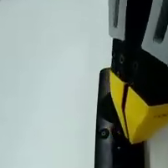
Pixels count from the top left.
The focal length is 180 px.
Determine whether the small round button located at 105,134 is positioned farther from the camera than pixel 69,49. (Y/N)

N

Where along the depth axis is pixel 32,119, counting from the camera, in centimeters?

17.1

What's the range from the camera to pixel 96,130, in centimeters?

14.1

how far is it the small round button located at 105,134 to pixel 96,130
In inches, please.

0.4

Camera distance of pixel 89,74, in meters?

0.189

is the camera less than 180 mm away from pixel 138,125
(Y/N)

Y

